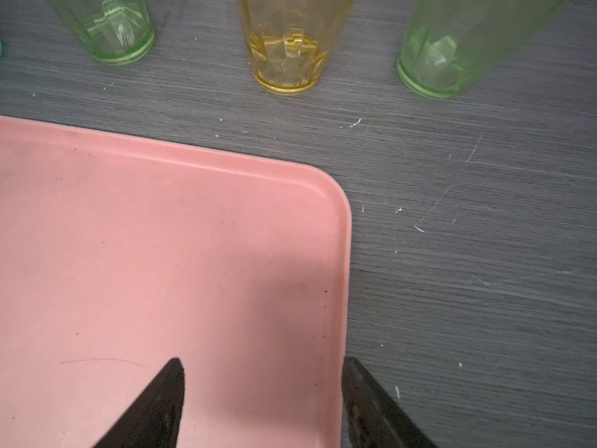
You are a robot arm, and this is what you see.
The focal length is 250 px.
Query: Is the gripper's right side, from the camera's view, the side facing the short green faceted tumbler near x=463, y=34?
Result: Yes.
Query: Which edge of the image, right or left, is the gripper closer to than the short green faceted tumbler near x=463, y=34 is?
Result: Left.
